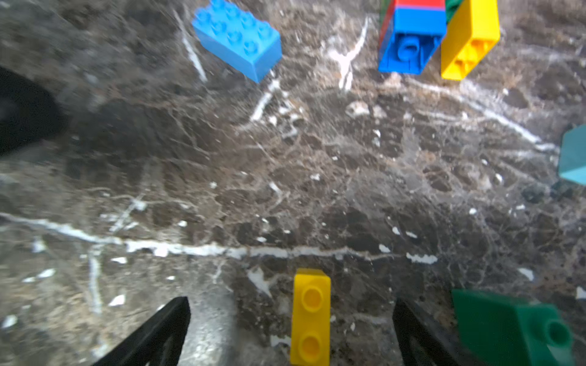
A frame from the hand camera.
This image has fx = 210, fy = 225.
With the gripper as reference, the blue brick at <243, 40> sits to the left.
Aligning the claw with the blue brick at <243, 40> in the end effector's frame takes 3.6 cm left and 11.1 cm up.
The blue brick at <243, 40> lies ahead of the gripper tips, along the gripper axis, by 11.8 cm.
